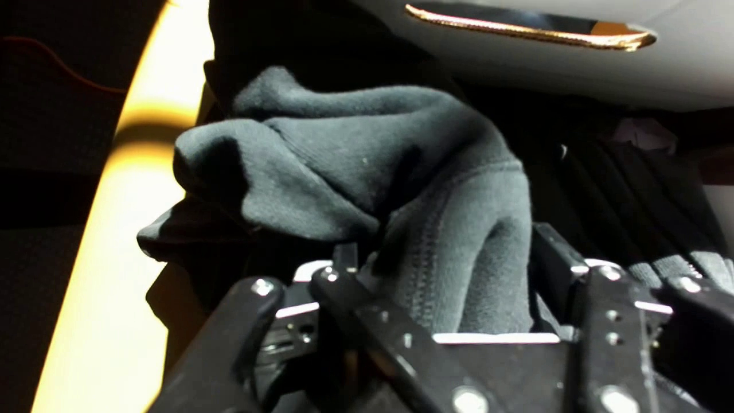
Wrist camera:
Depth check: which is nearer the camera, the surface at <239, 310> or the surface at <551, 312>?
the surface at <239, 310>

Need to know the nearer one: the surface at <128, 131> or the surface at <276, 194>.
the surface at <276, 194>

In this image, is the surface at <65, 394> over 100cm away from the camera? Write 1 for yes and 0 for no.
0

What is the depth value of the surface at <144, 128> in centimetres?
41.9cm

